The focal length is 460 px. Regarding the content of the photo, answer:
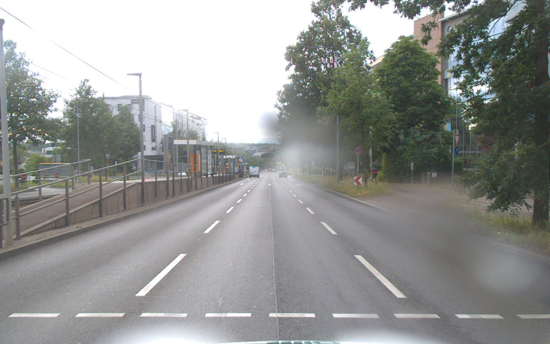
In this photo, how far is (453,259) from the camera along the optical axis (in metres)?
8.42

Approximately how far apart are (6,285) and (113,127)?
71467 millimetres

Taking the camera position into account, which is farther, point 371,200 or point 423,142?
point 423,142

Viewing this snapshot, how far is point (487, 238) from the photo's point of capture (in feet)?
34.7

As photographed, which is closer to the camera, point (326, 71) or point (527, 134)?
point (527, 134)

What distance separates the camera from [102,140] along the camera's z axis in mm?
66722

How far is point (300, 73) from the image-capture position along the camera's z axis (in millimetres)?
37585

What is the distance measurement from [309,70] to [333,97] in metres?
10.4

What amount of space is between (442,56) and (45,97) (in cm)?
4460

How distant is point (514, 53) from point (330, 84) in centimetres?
2580

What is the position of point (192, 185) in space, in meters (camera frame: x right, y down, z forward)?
(-5.86, 1.01, 31.03)

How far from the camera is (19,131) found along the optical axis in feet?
147

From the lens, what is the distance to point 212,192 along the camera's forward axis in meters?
32.5

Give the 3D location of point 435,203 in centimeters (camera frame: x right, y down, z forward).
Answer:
(791, 164, 2345)

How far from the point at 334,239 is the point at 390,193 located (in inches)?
810

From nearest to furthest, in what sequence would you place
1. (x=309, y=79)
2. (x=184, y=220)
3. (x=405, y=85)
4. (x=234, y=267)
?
1. (x=234, y=267)
2. (x=184, y=220)
3. (x=309, y=79)
4. (x=405, y=85)

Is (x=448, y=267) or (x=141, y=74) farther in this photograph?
(x=141, y=74)

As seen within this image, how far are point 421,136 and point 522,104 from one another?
32.8 m

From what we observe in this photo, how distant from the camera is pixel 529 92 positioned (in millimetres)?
10237

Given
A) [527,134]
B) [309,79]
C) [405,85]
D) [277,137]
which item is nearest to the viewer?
[527,134]

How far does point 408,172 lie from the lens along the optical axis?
42.9m

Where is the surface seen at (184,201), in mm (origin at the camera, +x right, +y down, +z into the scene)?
(-4817, 1566, 23357)

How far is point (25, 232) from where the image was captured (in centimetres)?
1008
